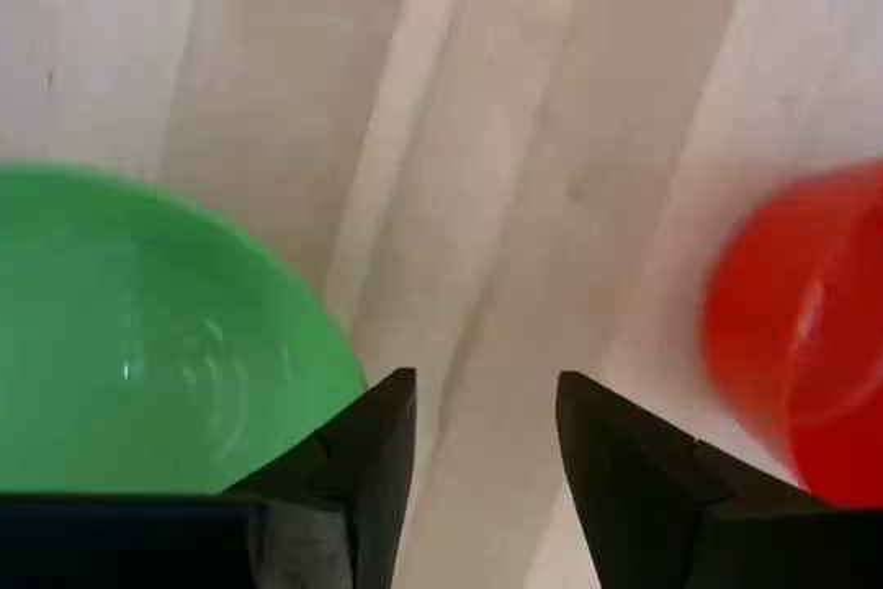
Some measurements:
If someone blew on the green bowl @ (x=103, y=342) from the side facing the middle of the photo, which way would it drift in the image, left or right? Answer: Left
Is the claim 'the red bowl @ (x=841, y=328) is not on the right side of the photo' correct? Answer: No
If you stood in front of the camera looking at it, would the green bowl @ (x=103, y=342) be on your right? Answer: Yes
